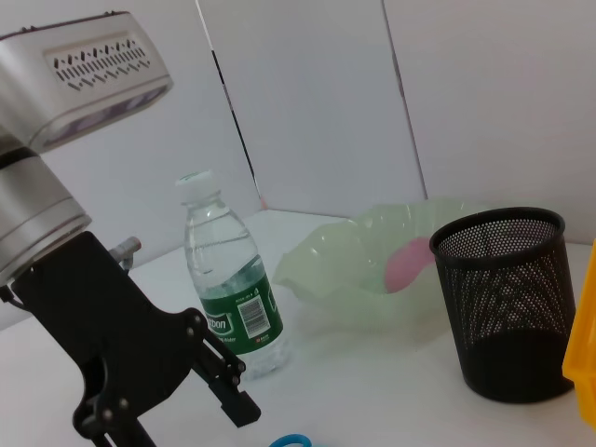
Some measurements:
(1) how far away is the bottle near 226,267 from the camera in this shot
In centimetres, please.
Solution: 45 cm
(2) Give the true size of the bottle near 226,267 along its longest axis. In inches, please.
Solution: 7 in
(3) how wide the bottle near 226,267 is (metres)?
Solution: 0.06 m
